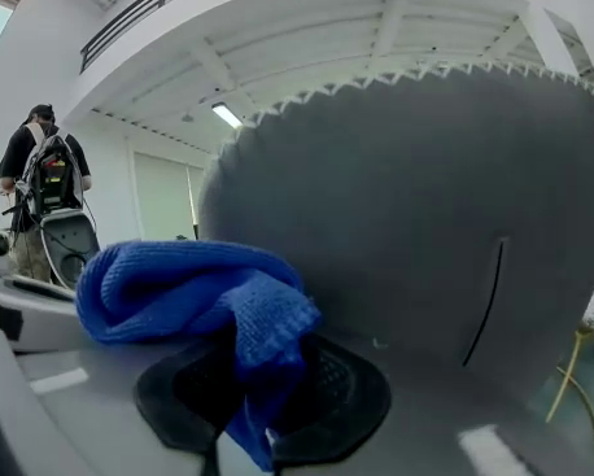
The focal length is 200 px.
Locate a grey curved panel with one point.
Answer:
(422,221)

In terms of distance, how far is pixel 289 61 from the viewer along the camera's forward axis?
1864mm

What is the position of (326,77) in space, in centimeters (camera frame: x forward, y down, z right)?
(228.3, -226.6, 48.1)

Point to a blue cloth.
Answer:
[195, 292]

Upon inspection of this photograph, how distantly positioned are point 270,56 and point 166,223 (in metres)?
3.262

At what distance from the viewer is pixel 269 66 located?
1.890 m

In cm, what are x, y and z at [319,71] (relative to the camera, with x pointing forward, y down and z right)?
(215.4, -224.0, 37.5)

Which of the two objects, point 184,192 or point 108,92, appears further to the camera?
point 184,192

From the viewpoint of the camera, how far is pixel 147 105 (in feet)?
6.246

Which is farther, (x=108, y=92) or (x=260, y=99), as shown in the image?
(x=260, y=99)

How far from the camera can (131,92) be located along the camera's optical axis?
4.995 feet

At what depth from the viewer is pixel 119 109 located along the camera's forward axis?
1.725m

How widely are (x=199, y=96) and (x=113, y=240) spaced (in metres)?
2.397

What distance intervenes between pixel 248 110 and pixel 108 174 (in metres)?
2.432

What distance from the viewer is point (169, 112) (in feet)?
7.400

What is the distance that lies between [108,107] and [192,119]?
4.120 feet

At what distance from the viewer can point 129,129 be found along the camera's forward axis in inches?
84.72

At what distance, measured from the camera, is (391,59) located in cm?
188.0
